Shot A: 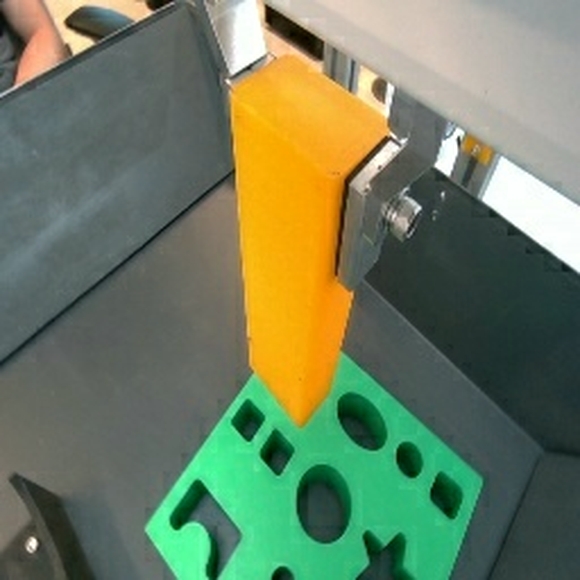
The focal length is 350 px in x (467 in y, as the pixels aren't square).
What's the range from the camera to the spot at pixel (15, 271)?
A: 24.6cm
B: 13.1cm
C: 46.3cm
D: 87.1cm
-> C
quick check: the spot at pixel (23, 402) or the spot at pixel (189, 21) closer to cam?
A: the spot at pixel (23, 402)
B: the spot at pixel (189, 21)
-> A
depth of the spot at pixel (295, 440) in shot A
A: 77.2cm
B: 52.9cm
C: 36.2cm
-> C
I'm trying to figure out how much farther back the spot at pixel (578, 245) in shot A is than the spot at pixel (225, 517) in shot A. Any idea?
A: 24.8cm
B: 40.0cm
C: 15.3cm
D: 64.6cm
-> C
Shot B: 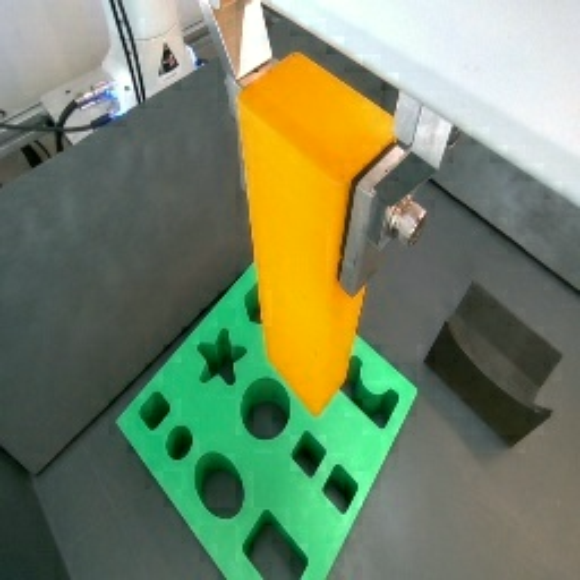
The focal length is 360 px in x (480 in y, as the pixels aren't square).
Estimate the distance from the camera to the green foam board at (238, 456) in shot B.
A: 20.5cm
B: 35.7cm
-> B
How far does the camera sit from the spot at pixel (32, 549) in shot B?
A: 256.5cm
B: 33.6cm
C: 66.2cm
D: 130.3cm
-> B
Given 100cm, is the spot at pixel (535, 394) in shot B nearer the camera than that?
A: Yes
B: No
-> A
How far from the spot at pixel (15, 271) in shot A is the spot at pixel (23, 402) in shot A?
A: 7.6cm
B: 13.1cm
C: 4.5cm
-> B
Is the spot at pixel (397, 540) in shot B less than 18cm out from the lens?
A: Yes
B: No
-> B
